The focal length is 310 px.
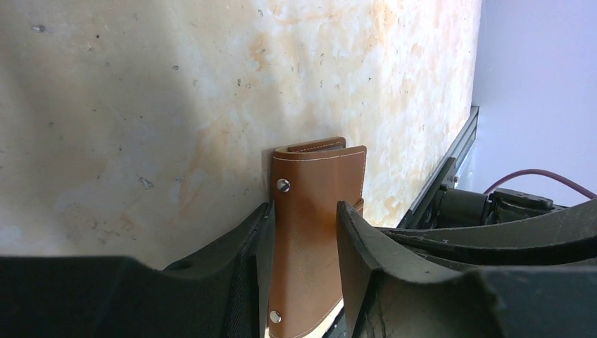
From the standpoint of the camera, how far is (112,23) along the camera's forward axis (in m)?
0.086

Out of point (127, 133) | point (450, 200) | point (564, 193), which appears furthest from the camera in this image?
point (564, 193)

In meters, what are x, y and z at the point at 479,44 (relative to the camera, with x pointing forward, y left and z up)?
(0.559, -0.327, 0.232)

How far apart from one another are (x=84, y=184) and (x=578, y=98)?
692 mm

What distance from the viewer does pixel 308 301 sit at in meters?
0.175

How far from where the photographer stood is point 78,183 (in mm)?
86

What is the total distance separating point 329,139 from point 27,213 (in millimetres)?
141

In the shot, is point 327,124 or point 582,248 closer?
point 582,248

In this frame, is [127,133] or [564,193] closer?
[127,133]

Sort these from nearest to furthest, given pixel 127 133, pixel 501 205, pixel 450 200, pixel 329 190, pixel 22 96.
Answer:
pixel 22 96, pixel 127 133, pixel 329 190, pixel 501 205, pixel 450 200

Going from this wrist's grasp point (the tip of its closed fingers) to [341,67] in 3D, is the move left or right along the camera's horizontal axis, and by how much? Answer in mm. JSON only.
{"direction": "right", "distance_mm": 24}

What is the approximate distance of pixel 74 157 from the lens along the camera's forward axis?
85 mm

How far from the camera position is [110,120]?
9.0cm

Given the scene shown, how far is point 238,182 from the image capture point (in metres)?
0.135

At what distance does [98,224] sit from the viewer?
0.303 ft

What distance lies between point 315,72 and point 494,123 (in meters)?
0.592

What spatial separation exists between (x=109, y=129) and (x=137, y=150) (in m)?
0.011

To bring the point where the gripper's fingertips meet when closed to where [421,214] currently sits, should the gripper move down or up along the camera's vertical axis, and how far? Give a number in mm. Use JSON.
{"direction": "down", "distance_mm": 36}

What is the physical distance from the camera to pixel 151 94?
9.8 centimetres

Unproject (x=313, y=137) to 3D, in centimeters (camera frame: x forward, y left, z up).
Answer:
(17.6, -0.6, 1.8)

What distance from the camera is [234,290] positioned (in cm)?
6.5

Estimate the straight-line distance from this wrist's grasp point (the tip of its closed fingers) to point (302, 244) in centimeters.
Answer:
2.4

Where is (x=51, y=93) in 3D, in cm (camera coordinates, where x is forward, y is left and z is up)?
(7.8, 6.5, 2.0)

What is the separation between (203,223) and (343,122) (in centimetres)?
11.5

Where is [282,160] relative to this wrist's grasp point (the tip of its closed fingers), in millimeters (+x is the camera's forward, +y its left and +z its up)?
(-6, 10, 23)

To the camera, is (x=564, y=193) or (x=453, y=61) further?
(x=564, y=193)

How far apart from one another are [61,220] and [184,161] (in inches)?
1.60
